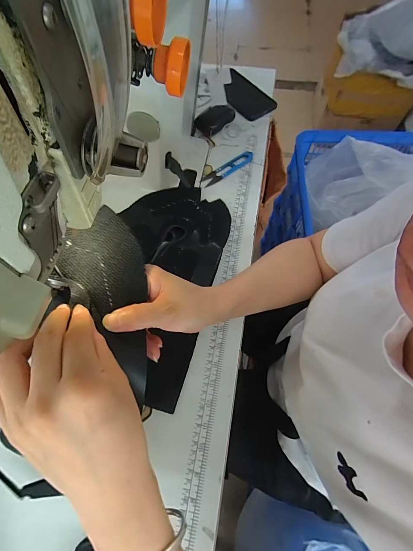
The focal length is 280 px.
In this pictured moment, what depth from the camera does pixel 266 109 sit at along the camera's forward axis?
0.631 meters

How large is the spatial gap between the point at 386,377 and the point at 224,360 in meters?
0.203

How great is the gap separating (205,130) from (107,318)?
1.631 ft

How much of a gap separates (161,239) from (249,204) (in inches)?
6.94

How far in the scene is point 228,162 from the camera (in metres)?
0.553

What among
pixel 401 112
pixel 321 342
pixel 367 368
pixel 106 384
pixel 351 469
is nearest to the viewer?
pixel 106 384

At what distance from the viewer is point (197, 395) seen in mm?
388

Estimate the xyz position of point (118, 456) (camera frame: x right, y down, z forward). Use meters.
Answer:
(-0.056, 0.113, 0.175)

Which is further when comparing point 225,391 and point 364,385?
point 225,391

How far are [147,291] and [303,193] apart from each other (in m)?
0.698

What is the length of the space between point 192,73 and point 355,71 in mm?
1539

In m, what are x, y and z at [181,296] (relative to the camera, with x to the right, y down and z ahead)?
(-0.025, 0.020, 0.266)

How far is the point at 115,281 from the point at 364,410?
235mm

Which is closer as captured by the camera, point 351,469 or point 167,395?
point 351,469

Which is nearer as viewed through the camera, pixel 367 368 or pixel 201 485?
pixel 367 368

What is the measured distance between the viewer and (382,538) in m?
0.204

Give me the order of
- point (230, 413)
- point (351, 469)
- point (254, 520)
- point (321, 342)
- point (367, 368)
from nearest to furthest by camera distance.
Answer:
point (351, 469)
point (367, 368)
point (321, 342)
point (230, 413)
point (254, 520)

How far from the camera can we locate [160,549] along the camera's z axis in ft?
0.612

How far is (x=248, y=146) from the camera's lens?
1.910ft

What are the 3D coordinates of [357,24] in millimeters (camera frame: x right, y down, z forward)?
(873, -1472, 1653)

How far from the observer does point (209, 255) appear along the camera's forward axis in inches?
17.11

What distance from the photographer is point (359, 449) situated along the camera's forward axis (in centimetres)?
23.7

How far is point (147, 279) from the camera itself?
0.258 metres
